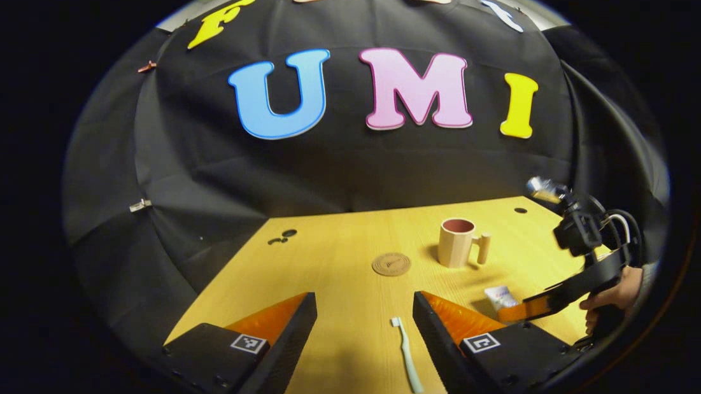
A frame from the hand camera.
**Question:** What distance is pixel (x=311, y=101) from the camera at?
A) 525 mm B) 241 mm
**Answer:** A

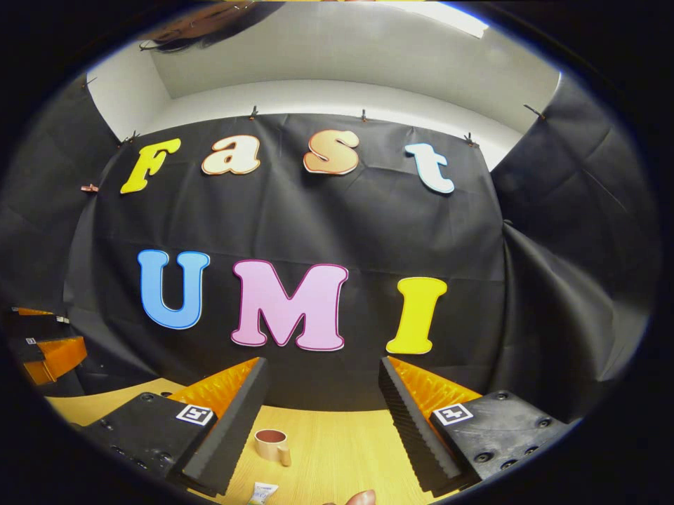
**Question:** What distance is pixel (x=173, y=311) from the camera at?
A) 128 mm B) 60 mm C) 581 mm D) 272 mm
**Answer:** C

